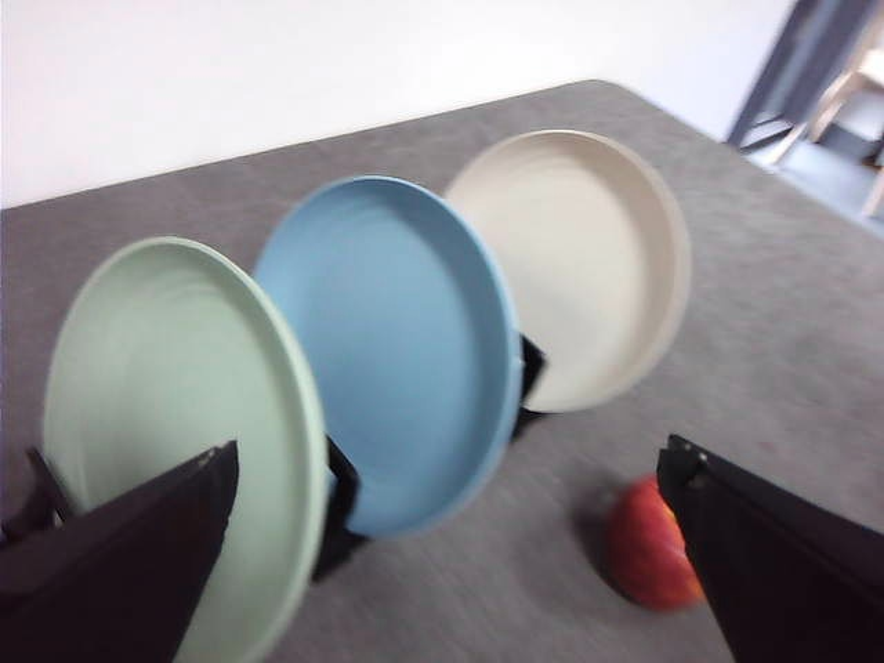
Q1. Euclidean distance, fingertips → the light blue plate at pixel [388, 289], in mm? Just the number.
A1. 252

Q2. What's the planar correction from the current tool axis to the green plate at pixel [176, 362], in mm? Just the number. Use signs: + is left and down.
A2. 151, 64

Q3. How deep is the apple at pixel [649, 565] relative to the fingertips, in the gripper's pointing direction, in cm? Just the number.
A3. 17.8

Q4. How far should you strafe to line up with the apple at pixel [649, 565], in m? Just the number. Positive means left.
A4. -0.114

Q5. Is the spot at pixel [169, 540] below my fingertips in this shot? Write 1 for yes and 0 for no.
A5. 1

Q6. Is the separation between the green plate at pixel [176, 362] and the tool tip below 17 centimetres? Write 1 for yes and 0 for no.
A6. 0

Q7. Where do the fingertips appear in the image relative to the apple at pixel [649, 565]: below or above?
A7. above

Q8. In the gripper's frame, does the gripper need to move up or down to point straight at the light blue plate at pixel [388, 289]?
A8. down

